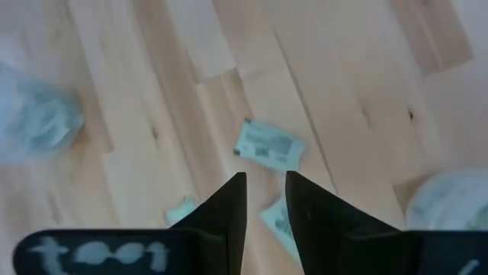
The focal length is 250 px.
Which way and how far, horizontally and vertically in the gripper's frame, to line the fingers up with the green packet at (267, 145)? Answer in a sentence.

The alignment correction needed for the green packet at (267, 145) in the end effector's frame is 0.8 centimeters to the right and 2.5 centimeters down.

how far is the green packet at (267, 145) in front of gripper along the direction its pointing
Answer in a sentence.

The remaining forward travel before the fingers are even with the green packet at (267, 145) is 10.9 centimeters.

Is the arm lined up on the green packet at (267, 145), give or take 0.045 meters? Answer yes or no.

Yes.

